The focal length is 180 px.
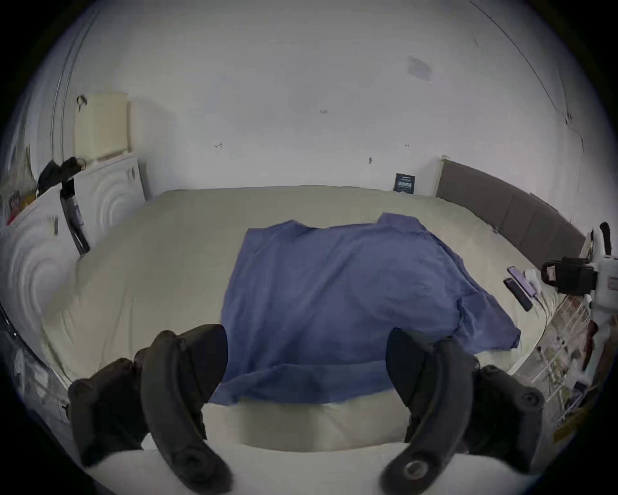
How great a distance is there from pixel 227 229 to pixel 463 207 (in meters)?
1.299

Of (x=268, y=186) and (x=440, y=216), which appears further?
(x=268, y=186)

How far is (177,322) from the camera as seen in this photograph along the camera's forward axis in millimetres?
261

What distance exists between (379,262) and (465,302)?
0.247 m

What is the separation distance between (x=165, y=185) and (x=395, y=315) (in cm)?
150.4

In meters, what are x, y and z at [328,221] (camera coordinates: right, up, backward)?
(0.064, 0.090, -0.617)

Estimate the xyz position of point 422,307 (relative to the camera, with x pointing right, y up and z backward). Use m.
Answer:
(0.233, -0.123, -0.319)

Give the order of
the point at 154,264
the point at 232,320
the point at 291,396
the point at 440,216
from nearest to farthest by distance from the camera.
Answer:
the point at 291,396 < the point at 232,320 < the point at 154,264 < the point at 440,216

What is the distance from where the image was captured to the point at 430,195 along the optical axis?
122.8 centimetres

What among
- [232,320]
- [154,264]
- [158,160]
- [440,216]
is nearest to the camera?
[232,320]

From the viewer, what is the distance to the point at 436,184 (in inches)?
44.22

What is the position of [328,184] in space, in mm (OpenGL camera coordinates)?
(123, 419, -1149)

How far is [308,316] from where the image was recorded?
12.01 inches

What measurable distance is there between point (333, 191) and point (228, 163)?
26.85 inches

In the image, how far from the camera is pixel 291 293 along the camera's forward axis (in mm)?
346

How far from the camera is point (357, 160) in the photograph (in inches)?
42.49

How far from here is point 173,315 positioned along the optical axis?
0.271m

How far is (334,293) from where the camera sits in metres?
0.350

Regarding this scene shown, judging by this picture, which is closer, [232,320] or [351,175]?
[232,320]

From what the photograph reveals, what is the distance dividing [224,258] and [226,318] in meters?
0.174

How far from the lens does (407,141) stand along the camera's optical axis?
101.5cm

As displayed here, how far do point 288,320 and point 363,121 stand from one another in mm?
1182

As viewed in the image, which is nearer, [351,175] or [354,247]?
[354,247]
